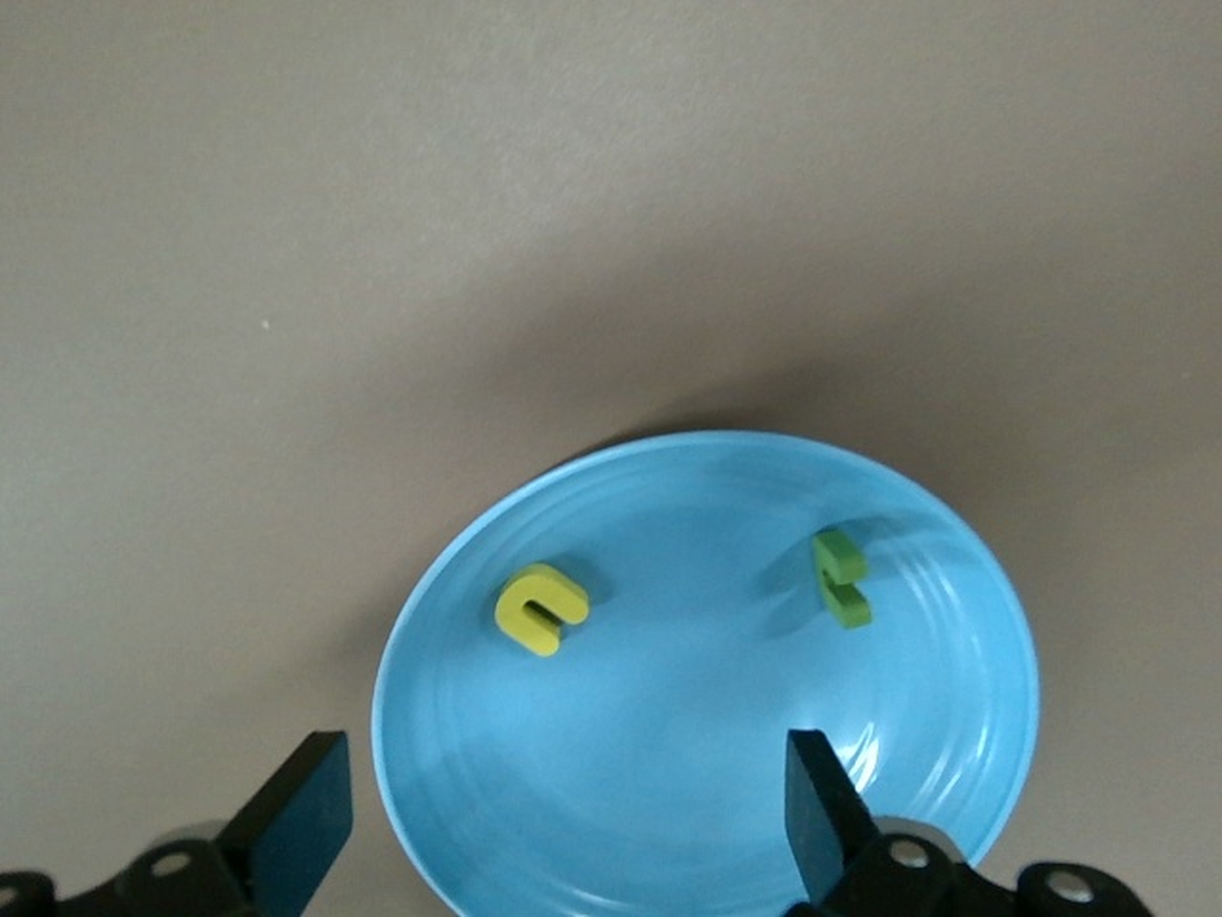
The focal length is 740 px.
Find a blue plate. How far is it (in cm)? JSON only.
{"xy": [600, 778], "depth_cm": 24.3}
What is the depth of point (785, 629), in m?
0.23
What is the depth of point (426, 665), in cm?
22.0
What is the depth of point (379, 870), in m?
0.26
